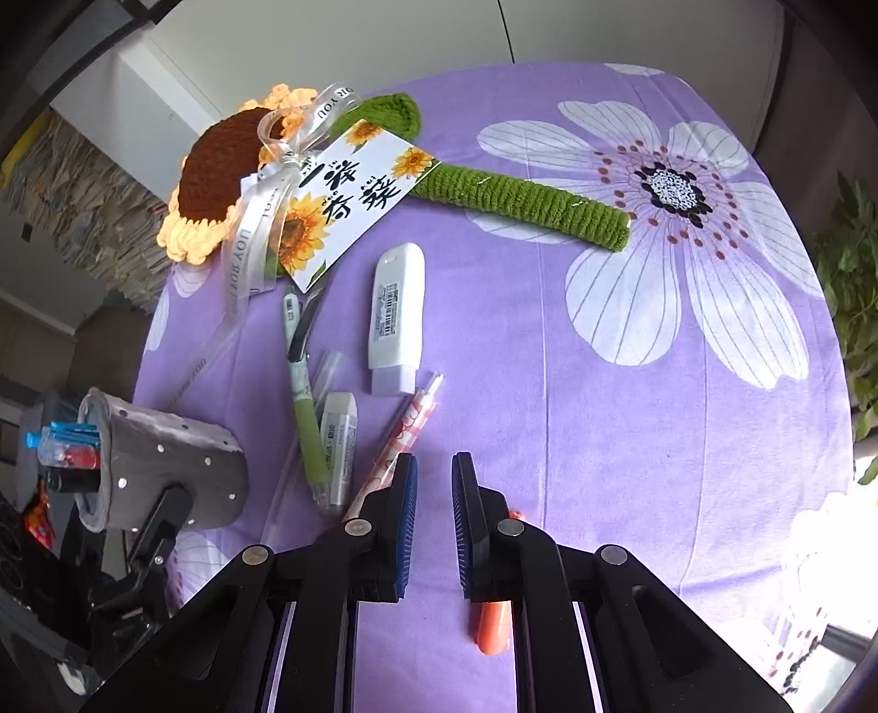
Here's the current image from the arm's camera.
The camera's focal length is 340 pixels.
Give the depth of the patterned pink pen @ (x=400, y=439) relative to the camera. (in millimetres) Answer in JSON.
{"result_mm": 148}
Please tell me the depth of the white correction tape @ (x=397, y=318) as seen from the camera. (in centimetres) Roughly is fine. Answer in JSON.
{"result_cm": 15}
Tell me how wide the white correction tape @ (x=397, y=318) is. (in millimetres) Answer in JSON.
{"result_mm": 26}
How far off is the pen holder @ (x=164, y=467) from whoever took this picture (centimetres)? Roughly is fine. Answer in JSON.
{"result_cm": 12}
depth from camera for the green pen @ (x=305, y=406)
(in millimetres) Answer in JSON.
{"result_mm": 158}
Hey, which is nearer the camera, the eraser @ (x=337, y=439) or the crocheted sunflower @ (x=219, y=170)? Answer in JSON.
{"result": "eraser"}
